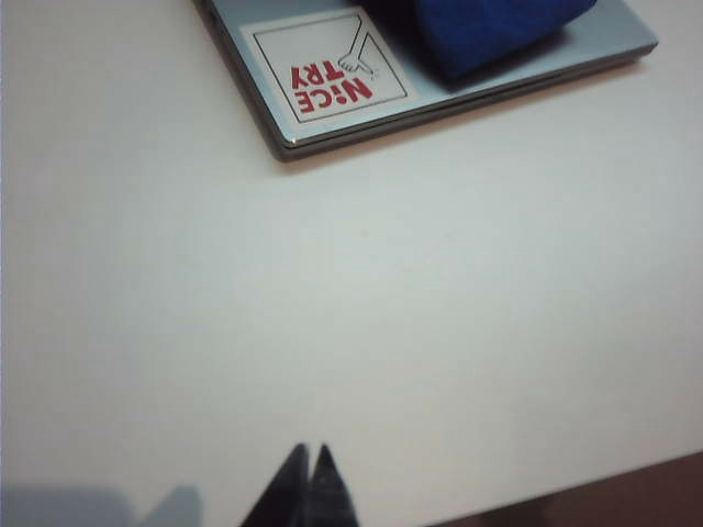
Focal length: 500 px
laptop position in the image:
x=276, y=115
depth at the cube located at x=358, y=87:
not in view
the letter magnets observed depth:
letter magnets not found
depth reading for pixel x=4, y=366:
23.1 centimetres
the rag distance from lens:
34.2 centimetres
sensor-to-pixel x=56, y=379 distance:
23.2 centimetres
